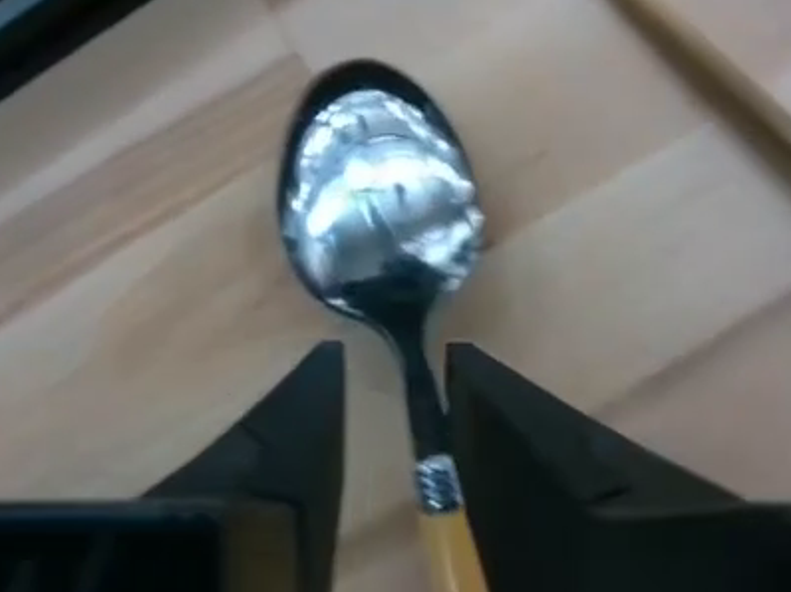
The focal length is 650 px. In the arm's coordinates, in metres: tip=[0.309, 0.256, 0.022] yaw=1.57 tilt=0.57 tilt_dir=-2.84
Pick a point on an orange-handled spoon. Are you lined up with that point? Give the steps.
Orange-handled spoon: pixel (384, 217)
Going straight down, the gripper lands at: (401, 369)
Gap right in the image: about -0.002 m
Gap up in the image: about 0.027 m
Image right, in the arm's axes = (cos(yaw), sin(yaw)) = (cos(1.57), sin(1.57)) = (0.001, 1.000)
Image up, in the arm's axes = (-sin(yaw), cos(yaw)) = (-1.000, 0.001)
Move = gap right * image right + gap up * image up = -0.002 * (0.001, 1.000) + 0.027 * (-1.000, 0.001) = (-0.027, -0.002) m
Target = tip + move = (0.309, 0.256) + (-0.027, -0.002) = (0.282, 0.254) m
Distance to move = sqrt((-0.027)^2 + (-0.002)^2) = 0.027 m
Lined up (within 0.02 m)? 0.027 >= 0.02, so no
